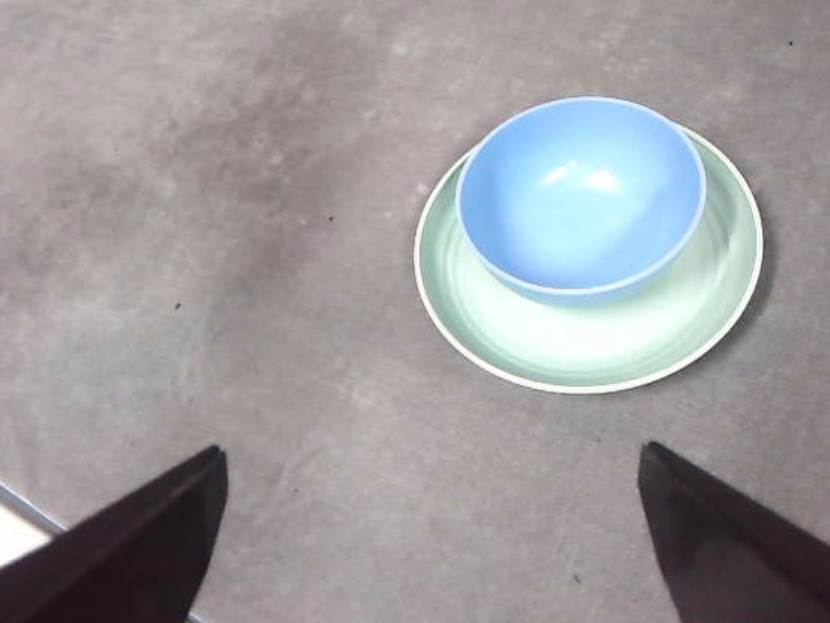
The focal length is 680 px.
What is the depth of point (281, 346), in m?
0.439
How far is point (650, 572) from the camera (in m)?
0.331
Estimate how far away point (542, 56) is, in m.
0.514
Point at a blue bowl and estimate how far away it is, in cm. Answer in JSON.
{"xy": [582, 191], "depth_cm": 44.6}
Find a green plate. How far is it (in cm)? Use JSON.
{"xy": [626, 343], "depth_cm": 38.7}
